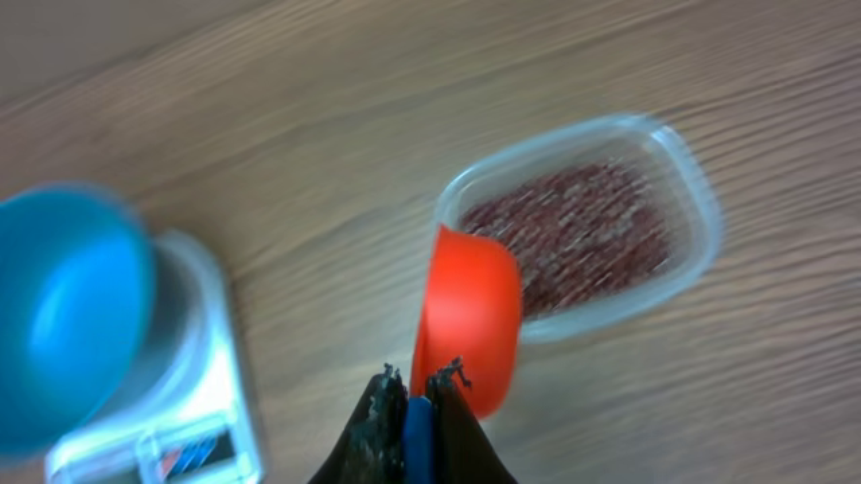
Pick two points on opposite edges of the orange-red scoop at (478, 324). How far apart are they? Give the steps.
Real size ≈ 2.9 cm
Opposite edges: (421, 314), (517, 332)
Size in pixels = sqrt((517 - 421)^2 + (332 - 314)^2) = 98 px
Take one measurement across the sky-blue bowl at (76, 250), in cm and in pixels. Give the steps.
Real size ≈ 16.5 cm
Opposite edges: (77, 186), (77, 426)
Size in pixels = 426 - 186 = 240 px
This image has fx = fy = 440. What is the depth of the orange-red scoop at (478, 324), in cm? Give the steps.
Distance from the camera = focal length * real size / size in pixels = 440 * 2.9 / 98 = 13.0 cm
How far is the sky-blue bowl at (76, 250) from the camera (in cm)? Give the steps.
Distance from the camera = focal length * real size / size in pixels = 440 * 16.5 / 240 = 30.2 cm
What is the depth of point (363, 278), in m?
0.348
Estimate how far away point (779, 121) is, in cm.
32.9
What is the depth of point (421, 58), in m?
0.391
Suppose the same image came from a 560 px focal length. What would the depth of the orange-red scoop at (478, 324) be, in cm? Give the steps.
Distance from the camera = focal length * real size / size in pixels = 560 * 2.9 / 98 = 16.6 cm
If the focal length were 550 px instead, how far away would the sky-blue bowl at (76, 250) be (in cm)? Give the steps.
Distance from the camera = focal length * real size / size in pixels = 550 * 16.5 / 240 = 37.8 cm
